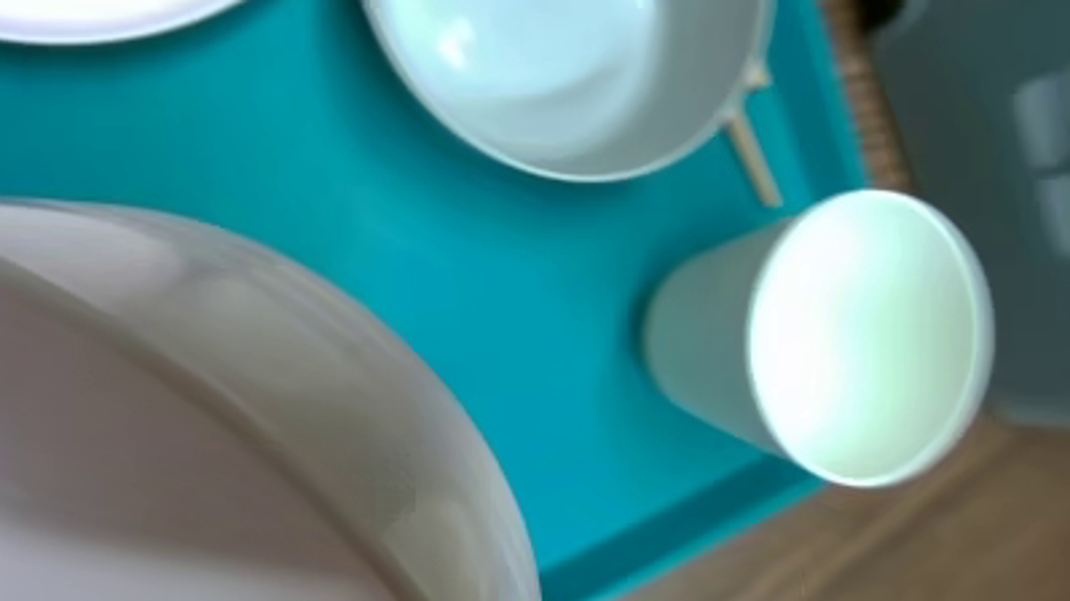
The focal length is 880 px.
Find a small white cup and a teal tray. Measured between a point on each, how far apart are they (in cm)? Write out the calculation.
Small white cup: at (819, 325), depth ~ 27.4 cm
Teal tray: at (240, 122), depth ~ 25.4 cm
Gap across the image ~ 18.5 cm
Depth gap = 27.4 - 25.4 = 2.0 cm
Distance = sqrt(gap across the image**2 + depth gap**2) = sqrt(18.5**2 + 2.0**2) = 18.6 cm
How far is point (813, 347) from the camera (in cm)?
27.7
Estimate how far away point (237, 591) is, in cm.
12.0
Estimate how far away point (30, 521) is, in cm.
11.4
